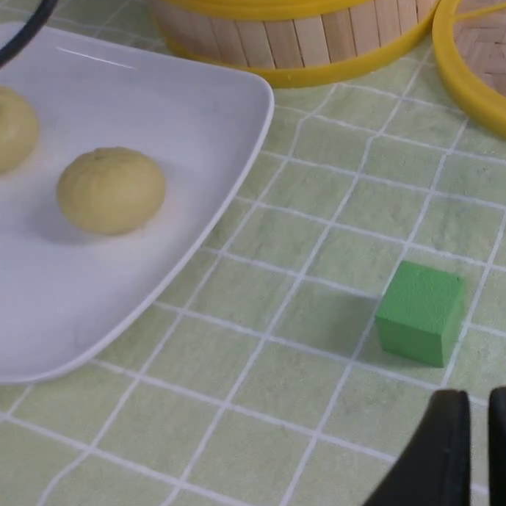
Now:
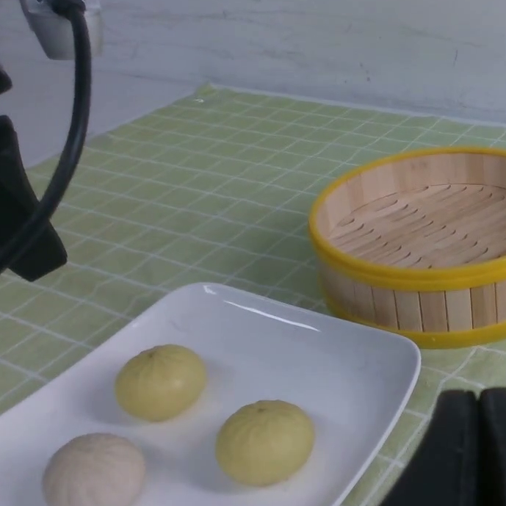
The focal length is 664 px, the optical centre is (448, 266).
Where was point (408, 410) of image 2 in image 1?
[265, 151]
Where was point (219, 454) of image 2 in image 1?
[61, 207]
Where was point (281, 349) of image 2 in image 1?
[118, 96]
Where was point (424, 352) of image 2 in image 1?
[279, 92]
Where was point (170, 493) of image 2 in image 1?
[17, 249]
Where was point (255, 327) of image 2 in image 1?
[84, 72]
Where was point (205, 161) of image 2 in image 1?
out of view
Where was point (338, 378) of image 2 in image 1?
[186, 123]
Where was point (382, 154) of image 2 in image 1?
out of view
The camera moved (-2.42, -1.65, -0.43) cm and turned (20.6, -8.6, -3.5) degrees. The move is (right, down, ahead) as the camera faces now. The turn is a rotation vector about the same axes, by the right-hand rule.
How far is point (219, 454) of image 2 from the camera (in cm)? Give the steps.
In image 1: (61, 207)
Lens distortion: small
Without the rotation = (61, 207) rotated by (-20.6, 8.6, 3.5) degrees = (174, 426)
Shift in x = 174 − 219 = -45 px
Pixels from centre = 174 − 448 = -274 px
Depth = (focal length × move right − pixels from centre × move ahead) / shift = (664 × (-2.42) − (-274) × (-0.43)) / (-45) = (-1606.88 − 117.82) / (-45) = -1724.7 / (-45) = 38.3 cm
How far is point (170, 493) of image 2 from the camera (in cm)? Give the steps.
In image 1: (17, 249)
Lens distortion: small
Without the rotation = (17, 249) rotated by (-20.6, 8.6, 3.5) degrees = (126, 464)
Shift in x = 126 − 170 = -44 px
Pixels from centre = 126 − 448 = -322 px
Depth = (focal length × move right − pixels from centre × move ahead) / shift = (664 × (-2.42) − (-322) × (-0.43)) / (-44) = (-1606.88 − 138.46) / (-44) = -1745.34 / (-44) = 39.7 cm
